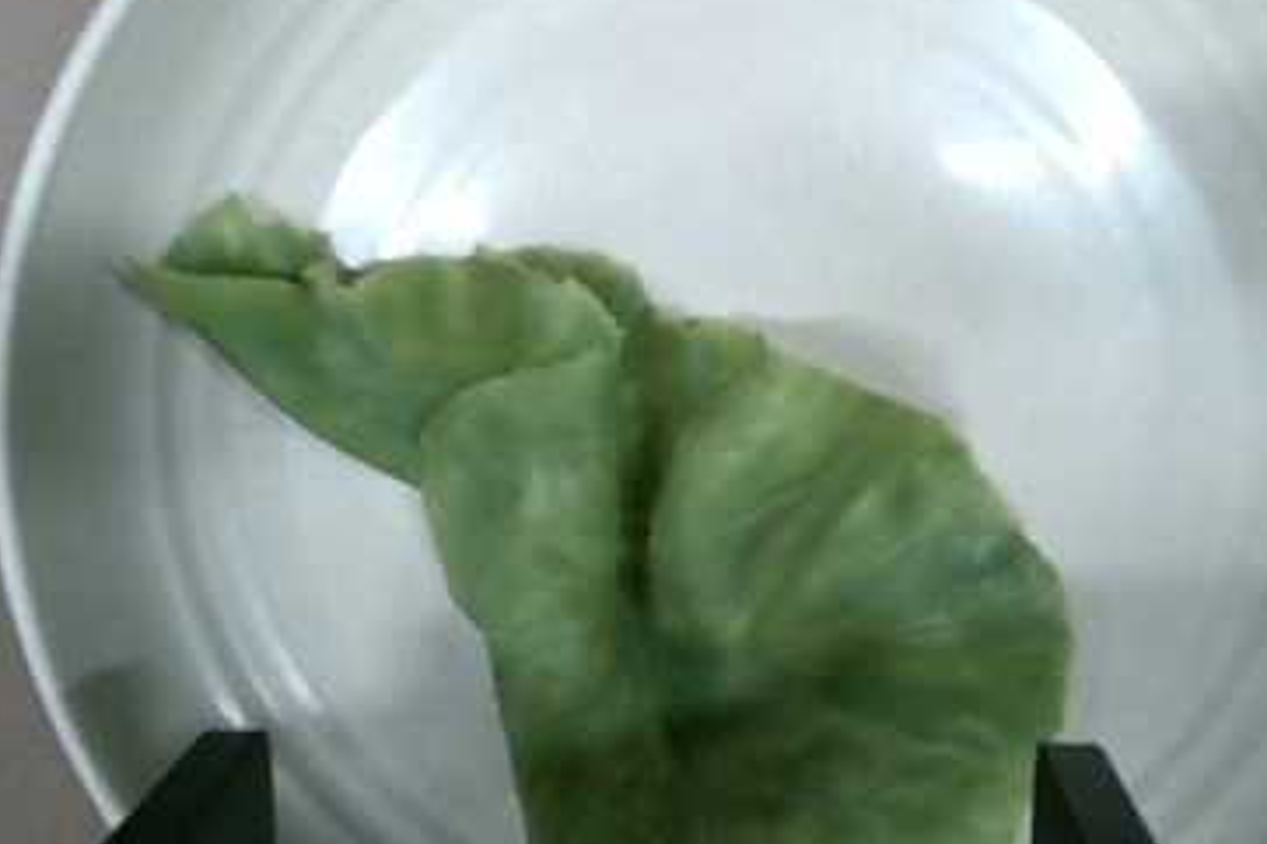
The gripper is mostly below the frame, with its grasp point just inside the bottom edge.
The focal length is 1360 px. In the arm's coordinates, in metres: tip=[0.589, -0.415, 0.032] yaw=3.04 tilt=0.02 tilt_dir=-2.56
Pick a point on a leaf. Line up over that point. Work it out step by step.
Leaf: at (729, 670)
Where the gripper would land: (657, 774)
Offset right in the picture ≈ 0.010 m
Offset up in the picture ≈ 0.013 m
Picture right, in the arm's axes = (cos(yaw), sin(yaw)) = (cos(3.04), sin(3.04)) = (-0.995, 0.101)
Picture up, in the arm's axes = (-sin(yaw), cos(yaw)) = (-0.101, -0.995)
Move = offset right · picture right + offset up · picture up = 0.010 · (-0.995, 0.101) + 0.013 · (-0.101, -0.995) = (-0.011, -0.012) m
Goal = tip + move = (0.589, -0.415) + (-0.011, -0.012) = (0.578, -0.427) m
Length of the move = √((-0.011)² + (-0.012)²) = 0.016 m
Already lined up (within 0.02 m)? 0.016 < 0.02, so yes
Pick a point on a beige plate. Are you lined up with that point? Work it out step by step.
Beige plate: at (1184, 148)
Where the gripper would land: (657, 774)
Offset right in the picture ≈ 0.074 m
Offset up in the picture ≈ 0.080 m
Picture right, in the arm's axes = (cos(yaw), sin(yaw)) = (cos(3.04), sin(3.04)) = (-0.995, 0.101)
Picture up, in the arm's axes = (-sin(yaw), cos(yaw)) = (-0.101, -0.995)
Move = offset right · picture right + offset up · picture up = 0.074 · (-0.995, 0.101) + 0.080 · (-0.101, -0.995) = (-0.082, -0.072) m
Goal = tip + move = (0.589, -0.415) + (-0.082, -0.072) = (0.507, -0.487) m
Length of the move = √((-0.082)² + (-0.072)²) = 0.109 m
Lined up (within 0.02 m)? 0.109 ≥ 0.02, so no
